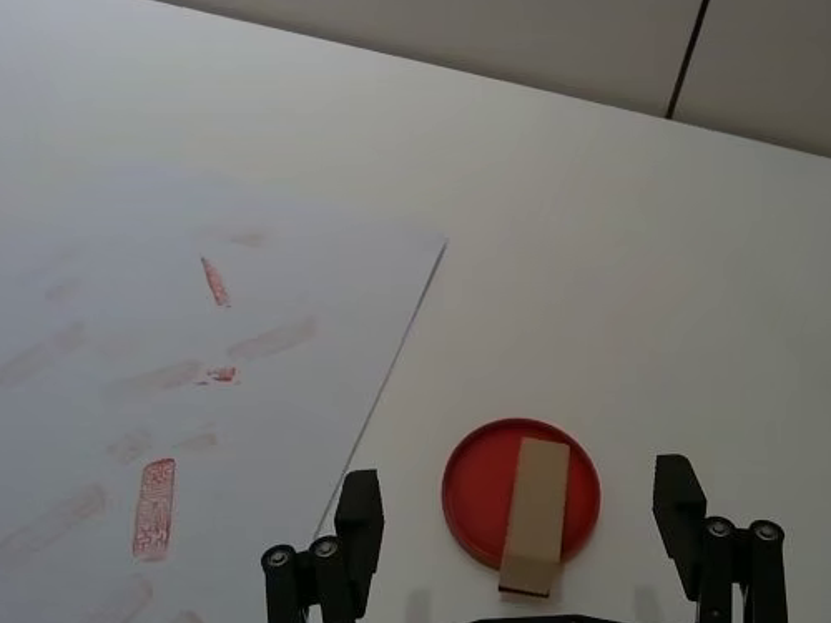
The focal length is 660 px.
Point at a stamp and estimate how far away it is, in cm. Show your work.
Position in the image: (534, 517)
Endpoints: (525, 593), (550, 442)
Size in pixels = sqrt((550 - 525)**2 + (593 - 442)**2) = 153 px
Physical size ~ 5.3 cm
Depth = focal length * physical size / size in pixels = 660 * 5.3 / 153 = 22.9 cm
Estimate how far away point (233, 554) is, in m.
0.25
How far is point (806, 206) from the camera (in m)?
0.39
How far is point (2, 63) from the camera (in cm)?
40.9
